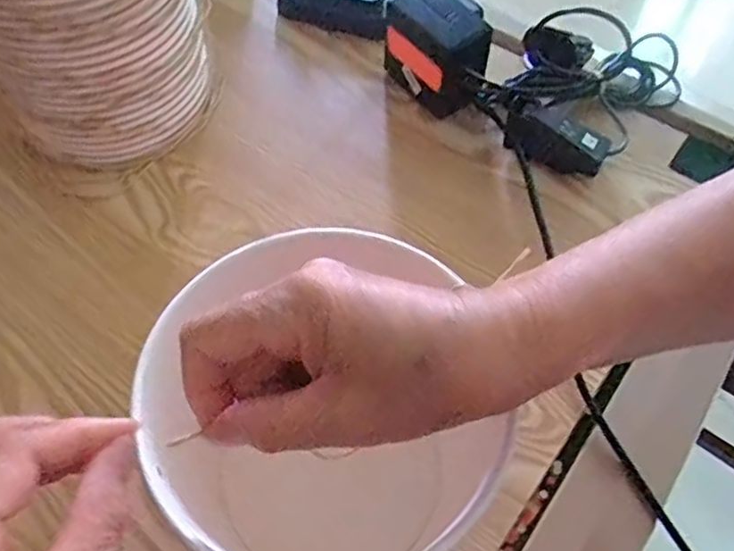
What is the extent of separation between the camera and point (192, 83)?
0.515 meters

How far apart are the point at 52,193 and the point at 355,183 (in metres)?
0.233

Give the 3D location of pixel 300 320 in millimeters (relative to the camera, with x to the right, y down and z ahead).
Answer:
(-23, 15, 223)

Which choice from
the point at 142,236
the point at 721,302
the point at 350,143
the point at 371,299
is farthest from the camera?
the point at 350,143

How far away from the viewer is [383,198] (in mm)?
506

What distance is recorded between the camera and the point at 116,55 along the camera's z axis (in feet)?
1.451

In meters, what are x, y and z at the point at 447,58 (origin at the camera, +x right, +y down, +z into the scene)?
(0.060, -0.164, 0.506)

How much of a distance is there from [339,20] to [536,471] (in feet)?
1.382

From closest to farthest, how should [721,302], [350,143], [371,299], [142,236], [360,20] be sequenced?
[371,299], [721,302], [142,236], [350,143], [360,20]

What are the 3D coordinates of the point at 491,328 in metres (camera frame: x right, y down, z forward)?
(0.043, 0.018, 0.228)

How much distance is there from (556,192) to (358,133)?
0.534 feet

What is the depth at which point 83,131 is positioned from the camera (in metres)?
0.481

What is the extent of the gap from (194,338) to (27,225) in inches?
12.46

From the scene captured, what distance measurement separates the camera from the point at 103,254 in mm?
471

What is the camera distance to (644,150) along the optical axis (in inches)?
21.11

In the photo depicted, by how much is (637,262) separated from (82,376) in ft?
1.118

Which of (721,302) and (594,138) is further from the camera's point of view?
(594,138)

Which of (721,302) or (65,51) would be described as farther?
(65,51)

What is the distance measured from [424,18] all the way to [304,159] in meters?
0.140

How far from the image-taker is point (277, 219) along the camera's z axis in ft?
1.613

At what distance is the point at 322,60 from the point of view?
591 mm

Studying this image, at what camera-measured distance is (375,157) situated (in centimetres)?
52.9

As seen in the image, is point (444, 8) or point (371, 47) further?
point (371, 47)
